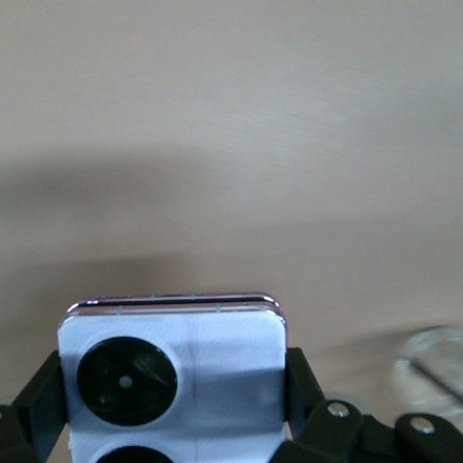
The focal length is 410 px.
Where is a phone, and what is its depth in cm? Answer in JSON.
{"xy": [175, 376], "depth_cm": 12.6}
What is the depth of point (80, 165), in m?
0.228
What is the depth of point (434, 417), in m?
0.101
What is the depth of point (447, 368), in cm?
26.5
